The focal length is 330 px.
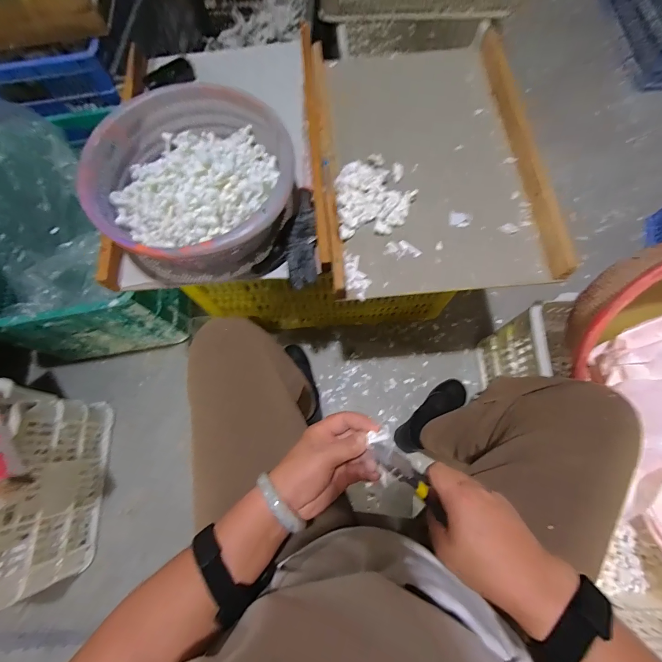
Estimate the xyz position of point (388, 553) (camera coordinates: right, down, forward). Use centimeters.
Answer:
(5.8, 22.4, 33.2)

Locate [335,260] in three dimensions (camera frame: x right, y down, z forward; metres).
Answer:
(0.008, -0.119, 0.553)

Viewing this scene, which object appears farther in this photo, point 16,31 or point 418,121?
point 16,31

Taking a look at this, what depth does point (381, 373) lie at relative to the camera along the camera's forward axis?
94.5 centimetres

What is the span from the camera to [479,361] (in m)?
0.927

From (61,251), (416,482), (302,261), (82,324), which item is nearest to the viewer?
(416,482)

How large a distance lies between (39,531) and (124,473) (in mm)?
192

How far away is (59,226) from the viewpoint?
3.011ft

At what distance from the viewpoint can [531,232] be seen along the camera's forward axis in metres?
0.593

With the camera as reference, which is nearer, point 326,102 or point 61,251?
point 326,102

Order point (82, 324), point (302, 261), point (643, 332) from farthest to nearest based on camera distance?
1. point (82, 324)
2. point (643, 332)
3. point (302, 261)

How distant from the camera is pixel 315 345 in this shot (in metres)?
1.024

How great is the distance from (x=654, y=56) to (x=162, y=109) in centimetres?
169.8

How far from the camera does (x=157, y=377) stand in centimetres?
95.4

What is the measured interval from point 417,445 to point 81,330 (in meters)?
0.865

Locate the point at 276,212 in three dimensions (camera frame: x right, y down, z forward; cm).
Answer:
(-8.4, -18.4, 51.0)

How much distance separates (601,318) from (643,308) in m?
0.285

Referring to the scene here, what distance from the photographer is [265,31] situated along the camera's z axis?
1016 millimetres

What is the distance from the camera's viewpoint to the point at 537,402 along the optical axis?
1.613 ft

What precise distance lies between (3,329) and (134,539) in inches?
24.25

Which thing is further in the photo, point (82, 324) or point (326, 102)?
point (82, 324)

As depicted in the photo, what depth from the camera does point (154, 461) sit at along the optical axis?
910 mm

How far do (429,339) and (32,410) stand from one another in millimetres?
949
